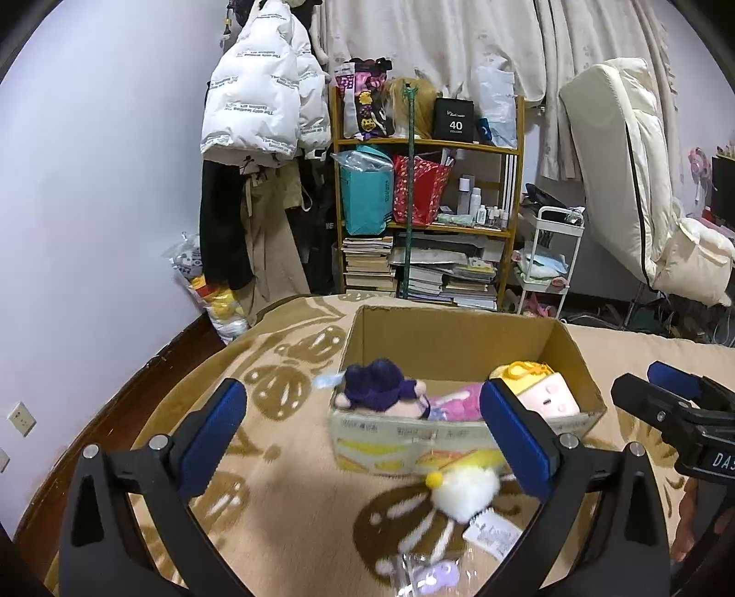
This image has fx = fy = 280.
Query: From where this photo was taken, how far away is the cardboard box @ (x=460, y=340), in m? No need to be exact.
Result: 0.31
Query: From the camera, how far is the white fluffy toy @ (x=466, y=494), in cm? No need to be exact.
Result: 18
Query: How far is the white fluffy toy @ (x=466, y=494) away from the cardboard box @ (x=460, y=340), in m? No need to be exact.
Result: 0.18
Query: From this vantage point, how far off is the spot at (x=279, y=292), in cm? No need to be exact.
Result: 112
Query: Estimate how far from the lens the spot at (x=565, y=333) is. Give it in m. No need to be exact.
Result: 0.26
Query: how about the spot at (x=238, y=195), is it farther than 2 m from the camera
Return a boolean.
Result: false
